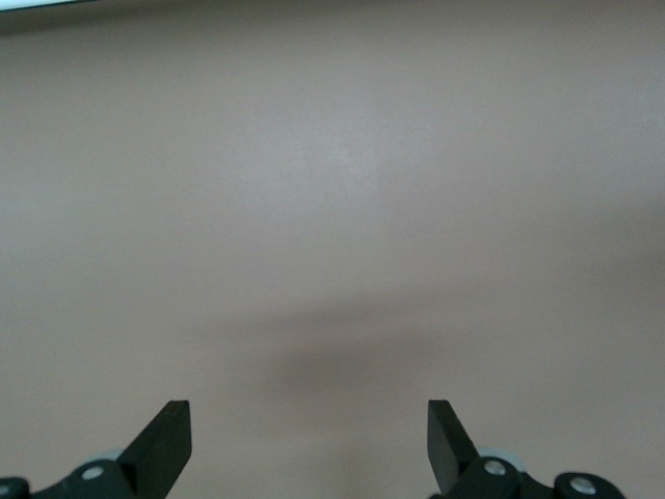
Estimate the distance from the camera to the spot at pixel [315, 280].
Answer:
about 0.627 m
So how far away from us is the spot at pixel [537, 471] in this picture?
Answer:
about 0.657 m
depth from camera for the spot at pixel [376, 235]
Answer:
about 0.618 m
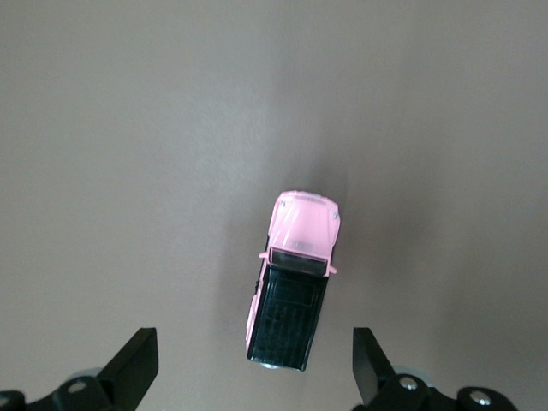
Estimate the distance from the camera to the spot at pixel [346, 129].
Answer:
about 0.259 m
So how far away from us is the spot at pixel [489, 79] in this picture?
Answer:
about 0.254 m
depth from camera for the spot at pixel [156, 151]
Answer:
about 0.261 m
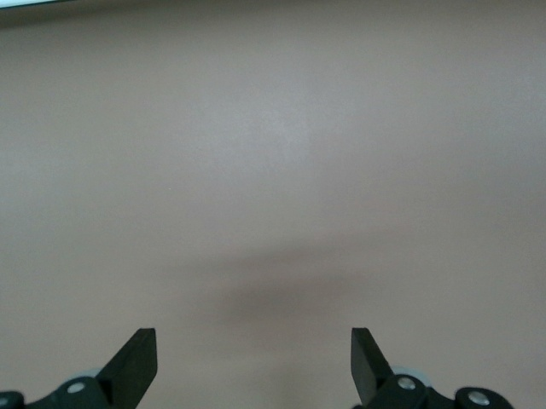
Estimate the distance from the camera to the spot at pixel [527, 103].
Answer:
about 0.597 m
So how far away from us is the spot at pixel [422, 267] in this picture?
Answer:
about 0.632 m
depth from camera for the spot at pixel [89, 89]
Answer:
about 0.599 m
